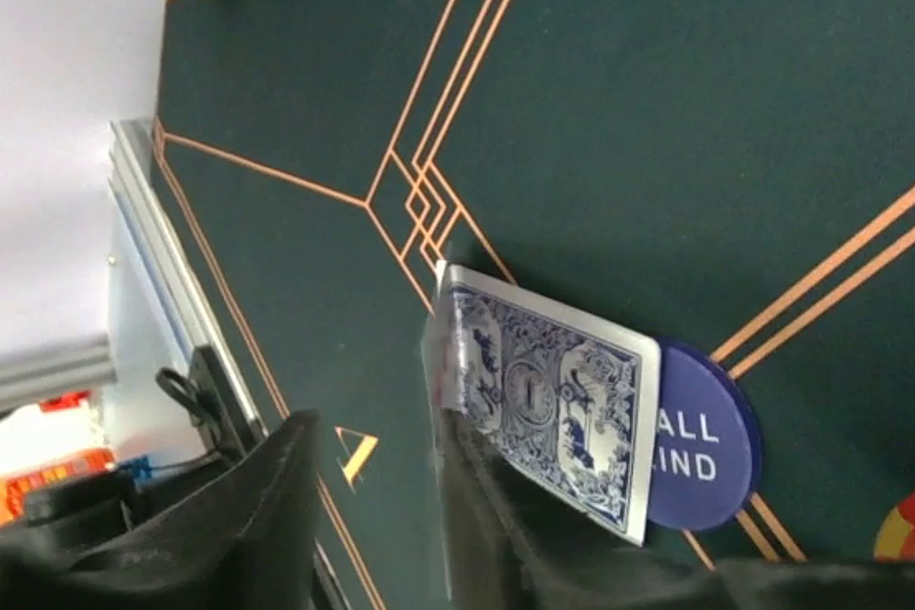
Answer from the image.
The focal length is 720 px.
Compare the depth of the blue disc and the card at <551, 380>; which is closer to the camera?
The blue disc
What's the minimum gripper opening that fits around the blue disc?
Roughly 2.3 centimetres
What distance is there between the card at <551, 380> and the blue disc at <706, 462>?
Roughly 4.9 centimetres
